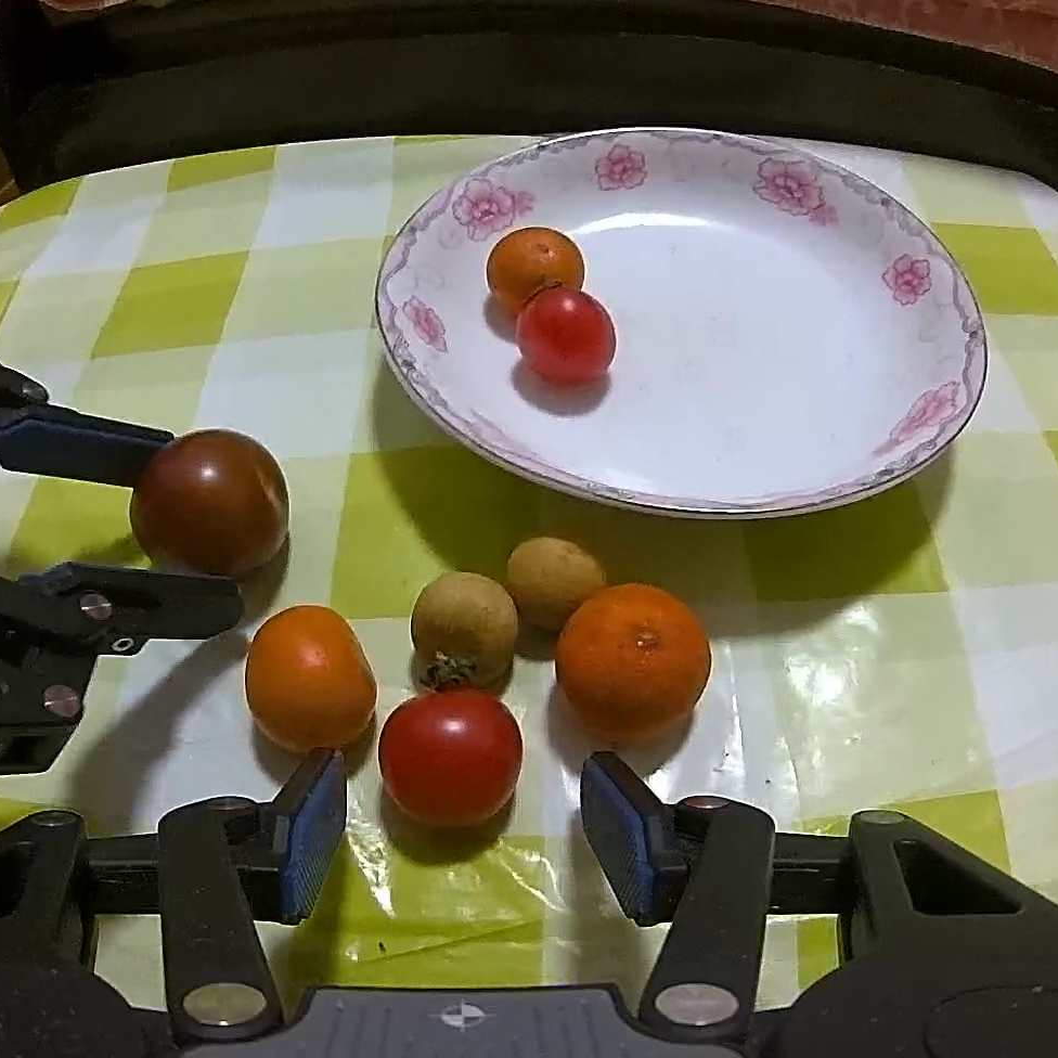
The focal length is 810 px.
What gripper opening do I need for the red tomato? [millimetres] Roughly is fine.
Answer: 30
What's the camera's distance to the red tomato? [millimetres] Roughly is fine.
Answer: 158
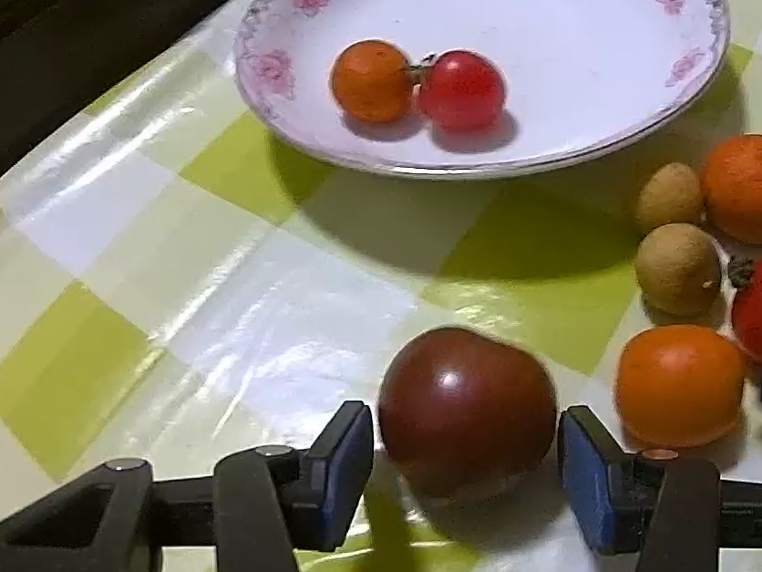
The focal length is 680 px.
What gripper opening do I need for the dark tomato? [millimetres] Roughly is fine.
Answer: 38
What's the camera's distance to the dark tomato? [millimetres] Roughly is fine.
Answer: 132
